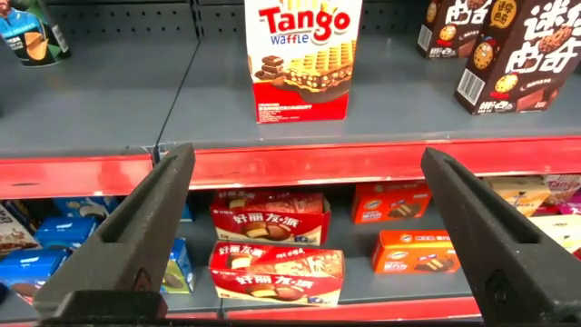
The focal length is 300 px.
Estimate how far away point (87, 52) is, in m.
0.45
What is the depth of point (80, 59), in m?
0.44
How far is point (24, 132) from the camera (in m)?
0.31
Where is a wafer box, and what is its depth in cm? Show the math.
Pixel: (300, 54)
Edges: (249, 61), (354, 61)
Size in the image = 354 - 249 = 105 px
Real size ≈ 9.7 cm
Distance = focal length * real size / size in the image = 300 * 9.7 / 105 = 27.7 cm
